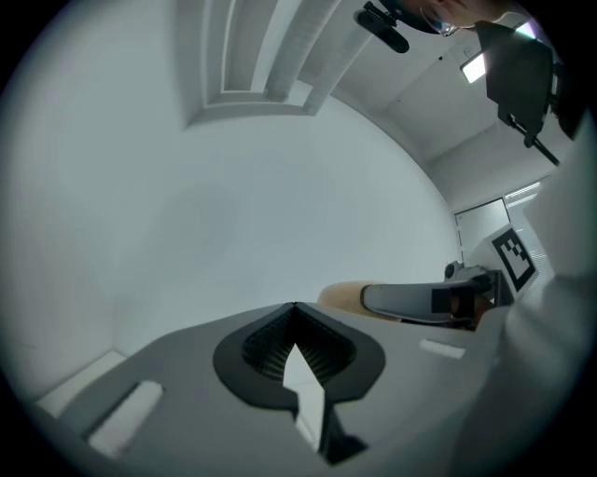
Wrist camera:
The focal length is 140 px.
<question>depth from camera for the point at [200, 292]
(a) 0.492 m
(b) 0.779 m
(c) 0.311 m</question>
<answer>(c) 0.311 m</answer>
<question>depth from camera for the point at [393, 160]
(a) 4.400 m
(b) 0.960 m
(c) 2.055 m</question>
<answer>(b) 0.960 m</answer>
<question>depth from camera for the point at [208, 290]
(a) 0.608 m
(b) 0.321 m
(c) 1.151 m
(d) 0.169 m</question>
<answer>(b) 0.321 m</answer>
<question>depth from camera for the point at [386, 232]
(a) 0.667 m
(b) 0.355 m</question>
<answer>(a) 0.667 m</answer>
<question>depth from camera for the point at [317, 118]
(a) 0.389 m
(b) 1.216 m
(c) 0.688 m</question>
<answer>(c) 0.688 m</answer>
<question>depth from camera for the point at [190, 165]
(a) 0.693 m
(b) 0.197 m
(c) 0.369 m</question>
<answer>(c) 0.369 m</answer>
